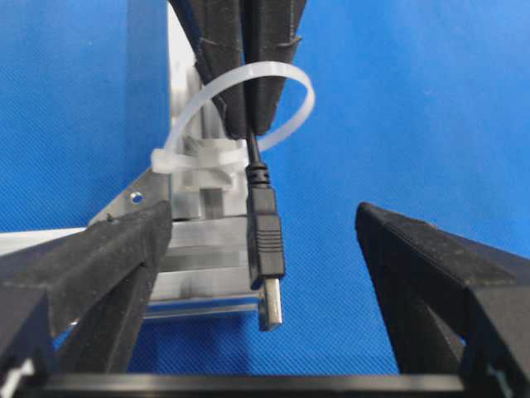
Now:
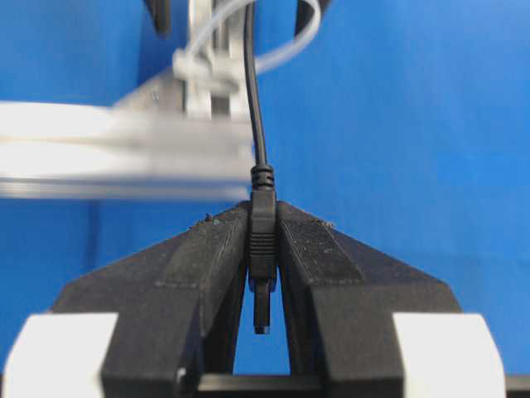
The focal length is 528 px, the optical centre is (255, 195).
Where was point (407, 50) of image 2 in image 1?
[429, 93]
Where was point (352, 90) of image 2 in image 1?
[370, 150]
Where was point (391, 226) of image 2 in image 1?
hidden
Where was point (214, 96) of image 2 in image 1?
[204, 188]
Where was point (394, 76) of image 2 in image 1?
[418, 126]
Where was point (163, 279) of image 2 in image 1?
on the gripper
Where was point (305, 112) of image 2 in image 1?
[317, 183]
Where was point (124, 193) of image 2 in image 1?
hidden
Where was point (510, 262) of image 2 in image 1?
out of view
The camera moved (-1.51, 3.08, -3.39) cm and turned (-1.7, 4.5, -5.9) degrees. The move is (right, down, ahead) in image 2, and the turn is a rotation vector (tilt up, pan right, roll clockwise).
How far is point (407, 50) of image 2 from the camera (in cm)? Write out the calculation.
Match in image 1: (429, 93)
Lens distortion: small
Corrected for the turn = (429, 93) rotated by (1.7, -4.5, 5.9) degrees = (395, 95)
Disparity in y = 95 - 50 = 45 px
Pixels from centre = 95 - 195 = -100 px
Depth = (focal length · move down - pixels from centre · move ahead) / disparity = (528 · 3.08 - (-100) · (-3.39)) / 45 = (1626.24 - 339) / 45 = 1287.24 / 45 = 28.6 cm
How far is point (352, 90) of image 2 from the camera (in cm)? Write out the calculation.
Match in image 1: (370, 150)
Lens distortion: small
Corrected for the turn = (370, 150) rotated by (1.7, -4.5, 5.9) degrees = (332, 145)
Disparity in y = 145 - 90 = 55 px
Pixels from centre = 145 - 195 = -50 px
Depth = (focal length · move down - pixels from centre · move ahead) / disparity = (528 · 3.08 - (-50) · (-3.39)) / 55 = (1626.24 - 169.5) / 55 = 1456.74 / 55 = 26.5 cm
